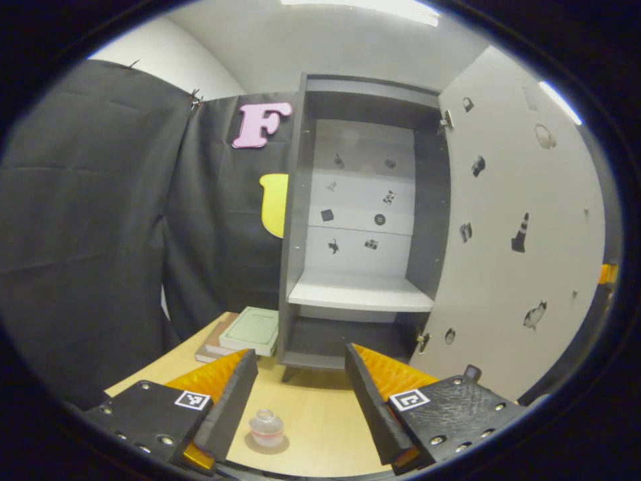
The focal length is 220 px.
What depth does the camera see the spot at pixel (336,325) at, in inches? Approx. 27.0in.
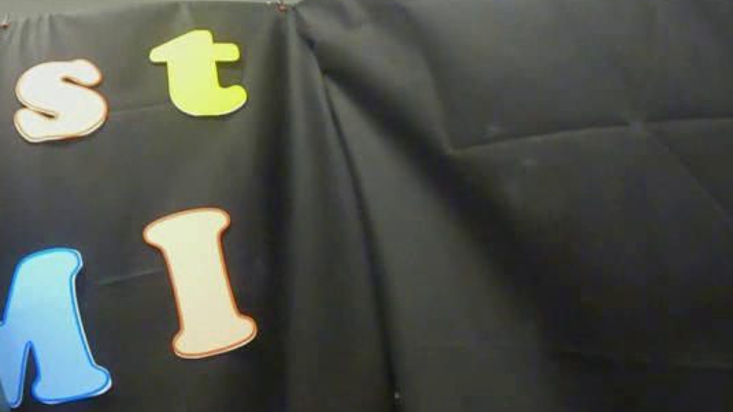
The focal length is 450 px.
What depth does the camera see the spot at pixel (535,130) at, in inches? Approx. 10.6in.
